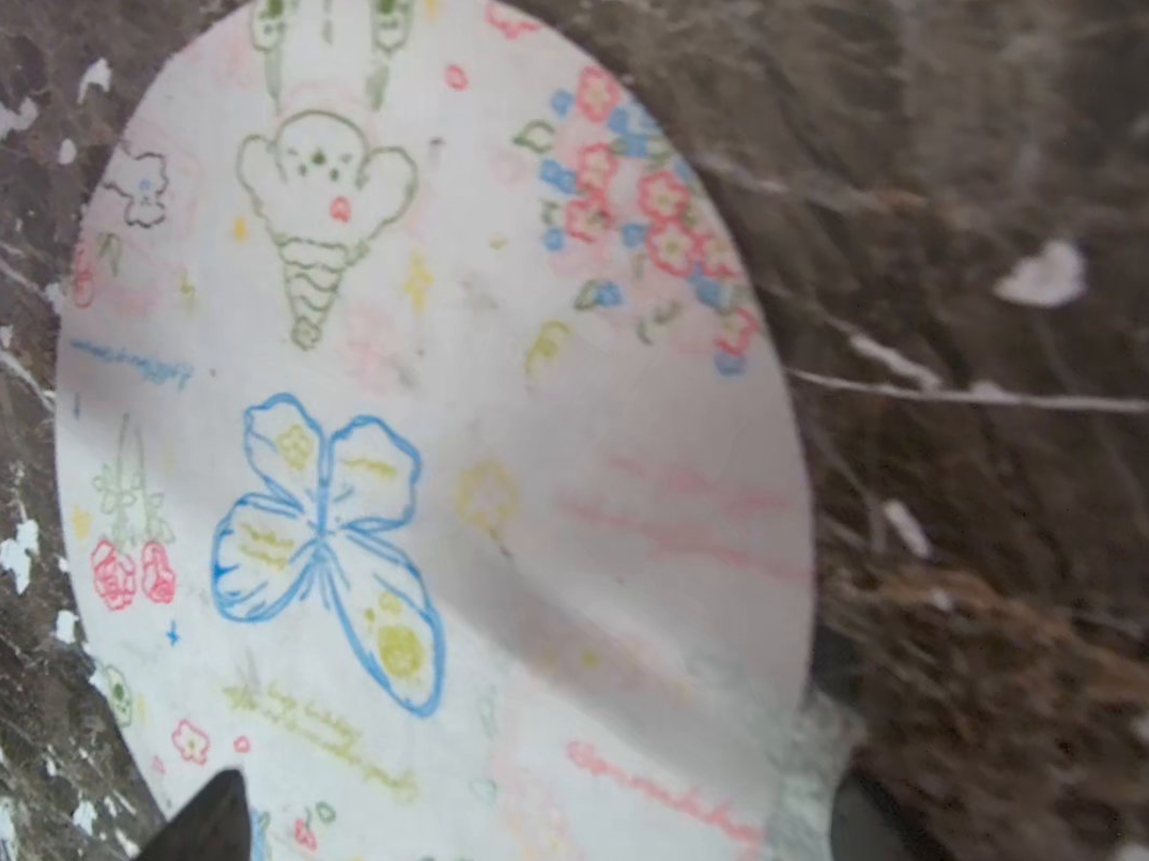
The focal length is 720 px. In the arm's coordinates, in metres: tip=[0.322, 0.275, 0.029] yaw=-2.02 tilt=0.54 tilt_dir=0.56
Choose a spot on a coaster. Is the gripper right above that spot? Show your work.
Coaster: at (438, 504)
Going straight down, the gripper lands at: (624, 654)
Offset right in the image ≈ -0.036 m
Offset up in the image ≈ 0.016 m
Image right, in the arm's axes = (cos(yaw), sin(yaw)) = (cos(-2.02), sin(-2.02)) = (-0.434, -0.901)
Image up, in the arm's axes = (-sin(yaw), cos(yaw)) = (0.901, -0.434)
Move = offset right · image right + offset up · image up = -0.036 · (-0.434, -0.901) + 0.016 · (0.901, -0.434) = (0.030, 0.025) m
New position = tip + move = (0.322, 0.275) + (0.030, 0.025) = (0.352, 0.300) m
Distance to move = √(0.030² + 0.025²) = 0.039 m
Lined up (within 0.02 m)? 0.039 ≥ 0.02, so no
